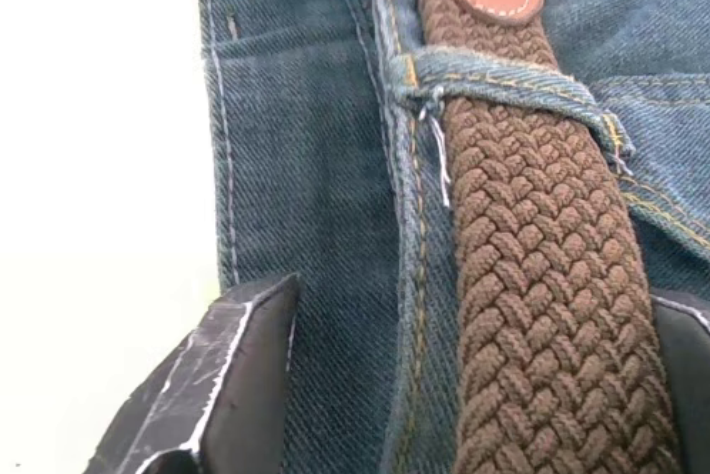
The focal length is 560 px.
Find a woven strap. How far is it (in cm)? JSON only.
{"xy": [568, 440], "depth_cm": 7.4}
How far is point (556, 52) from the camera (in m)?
0.131
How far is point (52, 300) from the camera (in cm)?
10.9
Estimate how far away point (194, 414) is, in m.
0.062
